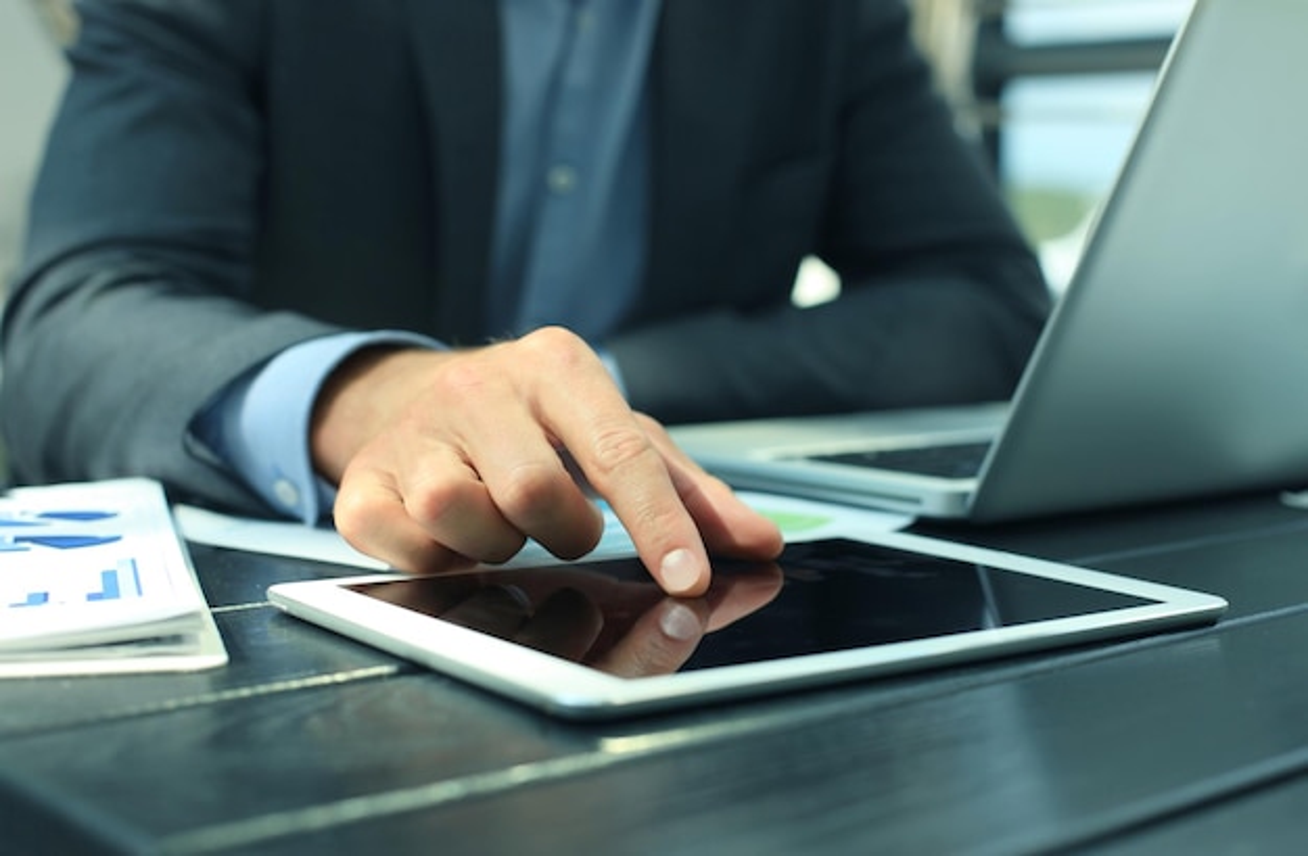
Operator: Teleop here, how wide is the shirt cuff seen at <285, 420> so I can set the jaws, in centimetres? Answer in JSON.
Robot: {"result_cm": 7.1}
Operator: Does the tablet or the shirt cuff seen at <285, 420> sit farther from the camera? Answer in JSON.
Robot: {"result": "shirt cuff"}
